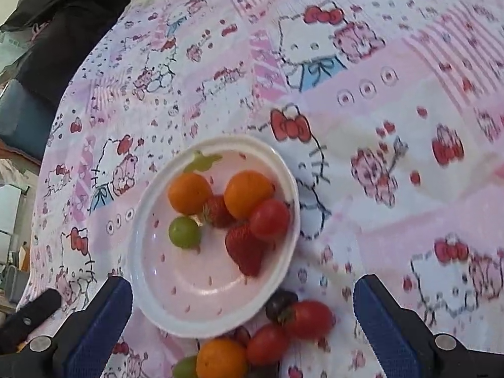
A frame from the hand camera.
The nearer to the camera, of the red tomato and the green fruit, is the red tomato.
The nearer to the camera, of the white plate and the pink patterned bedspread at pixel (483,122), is the pink patterned bedspread.
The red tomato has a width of 3 cm.
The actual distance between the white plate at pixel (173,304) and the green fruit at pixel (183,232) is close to 7 cm.
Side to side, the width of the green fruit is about 3 cm.
